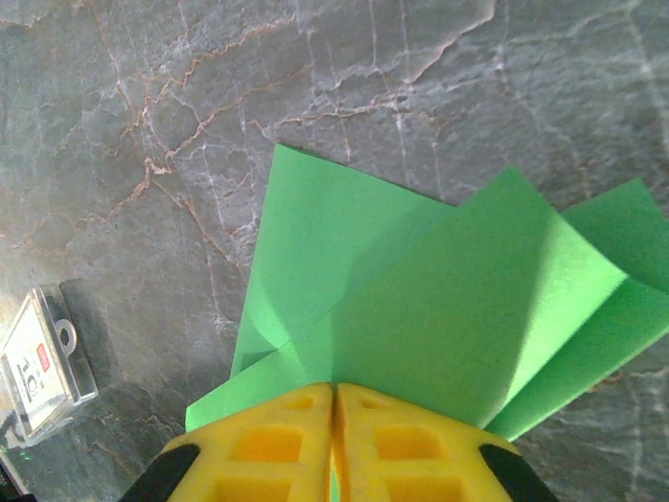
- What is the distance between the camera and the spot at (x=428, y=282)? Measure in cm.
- About 7.1 centimetres.
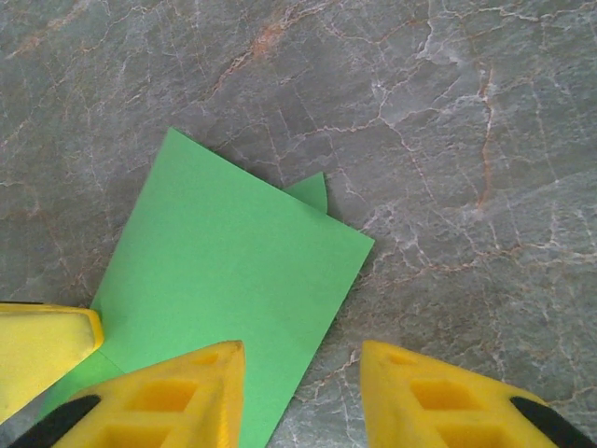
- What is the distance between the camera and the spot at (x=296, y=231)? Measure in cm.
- About 12.6 centimetres.
